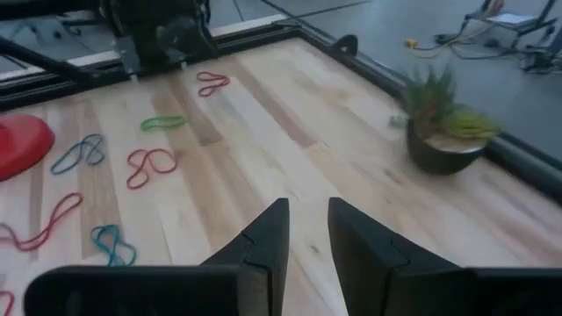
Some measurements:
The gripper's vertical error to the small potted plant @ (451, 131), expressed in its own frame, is 35 mm down.
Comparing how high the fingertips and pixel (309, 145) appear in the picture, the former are lower.
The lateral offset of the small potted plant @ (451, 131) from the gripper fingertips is 199 mm to the right.
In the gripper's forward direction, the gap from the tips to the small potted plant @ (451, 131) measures 247 mm.
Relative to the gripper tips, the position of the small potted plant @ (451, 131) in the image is higher.
